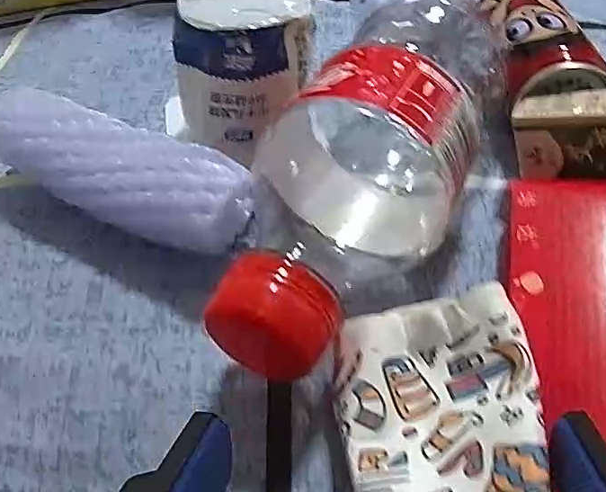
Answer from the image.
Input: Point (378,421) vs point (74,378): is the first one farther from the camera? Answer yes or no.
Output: no
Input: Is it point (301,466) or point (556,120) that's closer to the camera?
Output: Point (301,466), I think.
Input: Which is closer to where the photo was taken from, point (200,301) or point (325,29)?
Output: Point (200,301), it seems.
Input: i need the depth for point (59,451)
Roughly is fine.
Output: 13 cm or so.
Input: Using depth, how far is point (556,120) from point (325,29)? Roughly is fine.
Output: I get 15 cm.
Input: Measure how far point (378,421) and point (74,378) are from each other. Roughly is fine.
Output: Around 9 cm.
